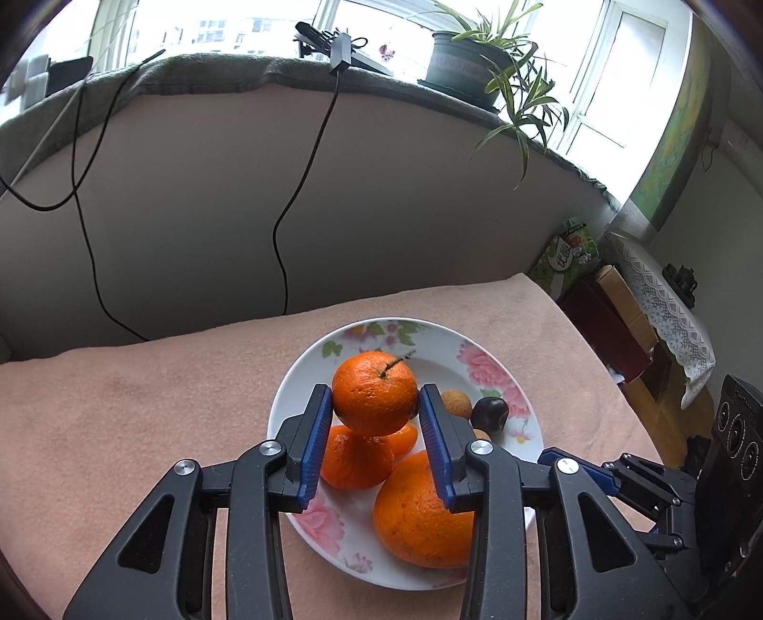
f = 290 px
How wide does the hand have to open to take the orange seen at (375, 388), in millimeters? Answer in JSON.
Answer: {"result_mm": 34}
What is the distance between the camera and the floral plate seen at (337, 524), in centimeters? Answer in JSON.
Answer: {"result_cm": 12.0}
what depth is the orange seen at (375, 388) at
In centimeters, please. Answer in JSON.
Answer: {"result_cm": 10.8}
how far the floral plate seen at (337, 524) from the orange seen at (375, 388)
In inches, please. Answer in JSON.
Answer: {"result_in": 3.2}
